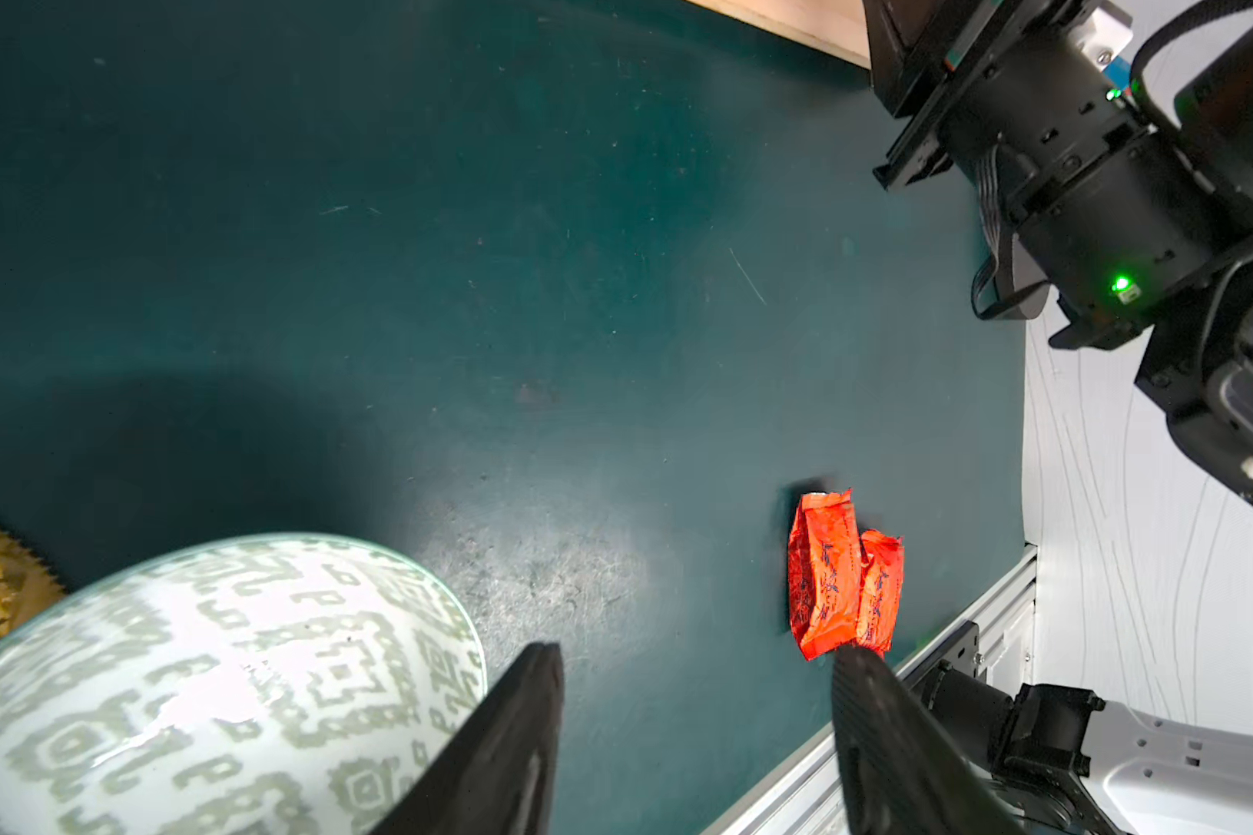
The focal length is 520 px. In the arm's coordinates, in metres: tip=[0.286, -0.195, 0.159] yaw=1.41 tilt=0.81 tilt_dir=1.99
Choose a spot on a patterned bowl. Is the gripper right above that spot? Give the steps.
Patterned bowl: at (224, 707)
Where the gripper would land: (454, 503)
Error right in the image ≈ -0.070 m
Error up in the image ≈ -0.045 m
Image right, in the arm's axes = (cos(yaw), sin(yaw)) = (cos(1.41), sin(1.41)) = (0.160, 0.987)
Image up, in the arm's axes = (-sin(yaw), cos(yaw)) = (-0.987, 0.160)
Move = error right × image right + error up × image up = -0.070 × (0.160, 0.987) + (-0.045) × (-0.987, 0.160) = (0.033, -0.076) m
Goal = tip + move = (0.286, -0.195) + (0.033, -0.076) = (0.319, -0.271) m
Length of the move = √(0.033² + (-0.076)²) = 0.083 m
Lined up (within 0.02 m)? 0.083 ≥ 0.02, so no
